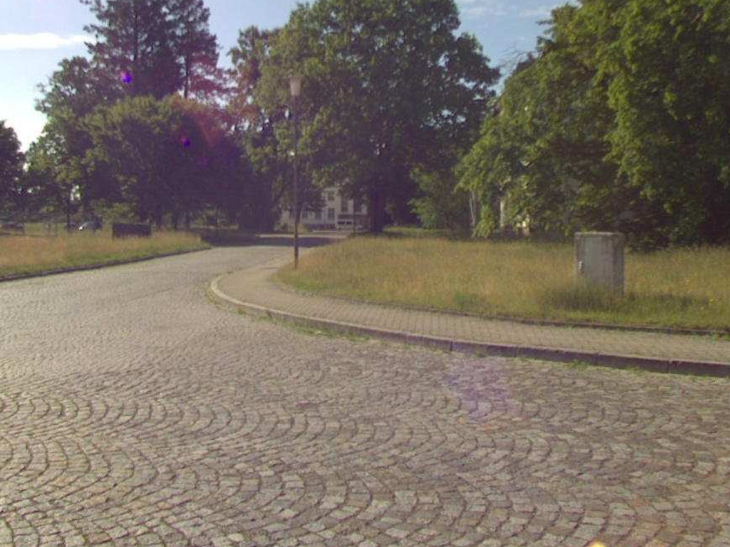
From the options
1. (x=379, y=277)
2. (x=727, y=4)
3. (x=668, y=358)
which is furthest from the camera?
(x=727, y=4)

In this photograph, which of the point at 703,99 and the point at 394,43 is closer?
the point at 703,99

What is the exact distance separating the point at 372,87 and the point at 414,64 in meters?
3.14

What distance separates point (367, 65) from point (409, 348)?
47.0 m

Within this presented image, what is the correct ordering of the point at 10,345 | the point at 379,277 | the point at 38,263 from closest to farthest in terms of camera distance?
the point at 10,345 < the point at 379,277 < the point at 38,263

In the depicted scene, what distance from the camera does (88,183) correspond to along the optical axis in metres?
61.5

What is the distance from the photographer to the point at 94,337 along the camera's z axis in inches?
463

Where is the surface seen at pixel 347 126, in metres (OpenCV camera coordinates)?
(-1.33, -10.02, 58.76)

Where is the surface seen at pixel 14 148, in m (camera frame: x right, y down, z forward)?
(-28.26, -9.70, 63.83)

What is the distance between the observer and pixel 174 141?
59.8m

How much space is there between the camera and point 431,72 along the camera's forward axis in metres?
59.3

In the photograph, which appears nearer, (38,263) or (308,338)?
(308,338)

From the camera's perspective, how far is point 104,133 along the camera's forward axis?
202 feet

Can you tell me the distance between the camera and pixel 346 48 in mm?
55253

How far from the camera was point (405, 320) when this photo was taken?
1345cm

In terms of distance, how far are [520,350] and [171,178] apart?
173ft

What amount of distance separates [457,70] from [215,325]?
47.0 metres

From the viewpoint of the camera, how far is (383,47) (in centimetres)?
5793

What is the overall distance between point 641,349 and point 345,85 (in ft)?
151

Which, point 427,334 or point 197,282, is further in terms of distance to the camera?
point 197,282

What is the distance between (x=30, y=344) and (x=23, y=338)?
0.70 metres

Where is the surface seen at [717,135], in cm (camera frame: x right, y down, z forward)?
(1130, -445, 2895)

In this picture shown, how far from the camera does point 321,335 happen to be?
13.2 meters
